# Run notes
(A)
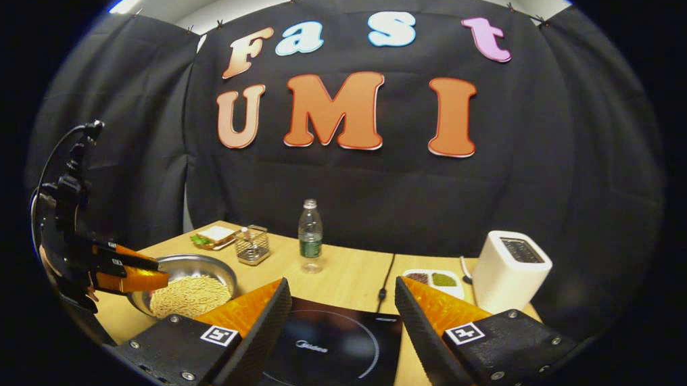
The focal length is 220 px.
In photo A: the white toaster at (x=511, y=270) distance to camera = 28 cm
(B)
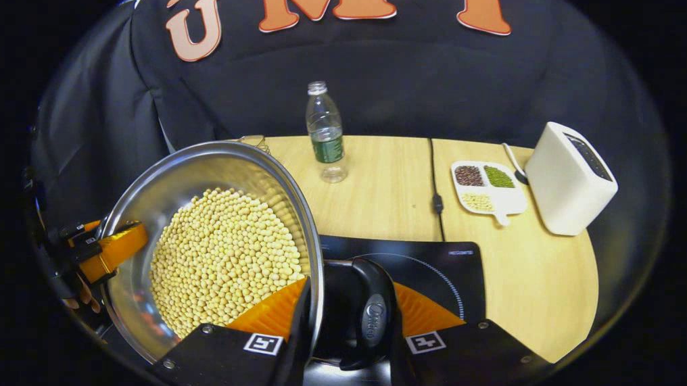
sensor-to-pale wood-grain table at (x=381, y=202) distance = 42 cm
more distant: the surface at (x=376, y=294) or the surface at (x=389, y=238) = the surface at (x=389, y=238)
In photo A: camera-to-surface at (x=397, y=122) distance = 65 cm
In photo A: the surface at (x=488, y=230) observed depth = 64 cm
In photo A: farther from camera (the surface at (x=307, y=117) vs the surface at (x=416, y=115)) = the surface at (x=307, y=117)
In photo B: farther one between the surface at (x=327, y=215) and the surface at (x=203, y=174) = the surface at (x=327, y=215)
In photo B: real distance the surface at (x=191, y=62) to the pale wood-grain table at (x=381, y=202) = 76 cm
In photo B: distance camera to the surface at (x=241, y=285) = 16 cm
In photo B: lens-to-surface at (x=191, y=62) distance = 46 cm
